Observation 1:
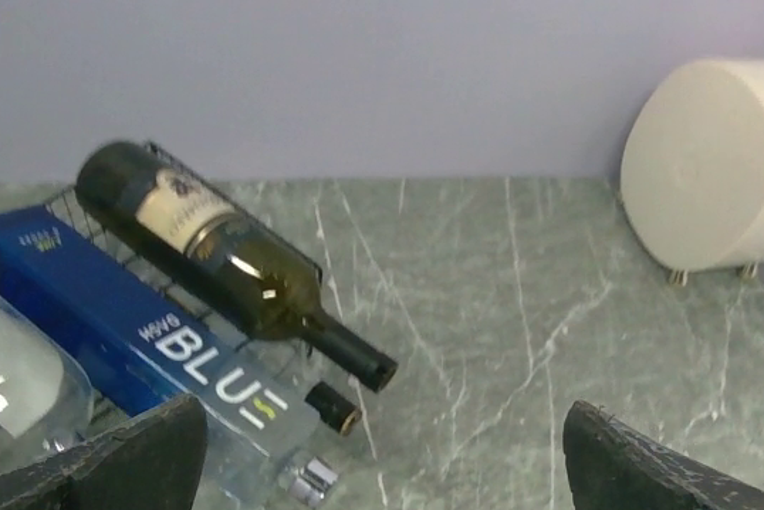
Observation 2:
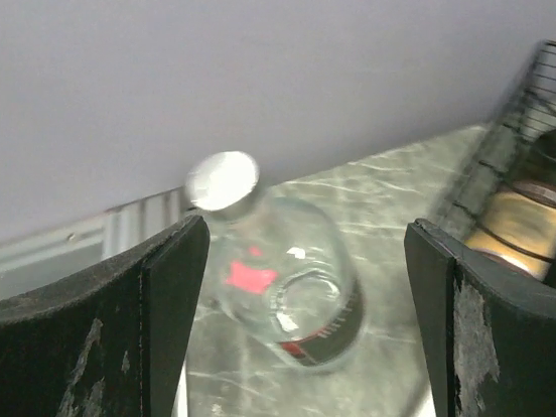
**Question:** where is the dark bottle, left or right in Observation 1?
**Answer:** Left

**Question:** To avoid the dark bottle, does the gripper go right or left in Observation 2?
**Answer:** Left

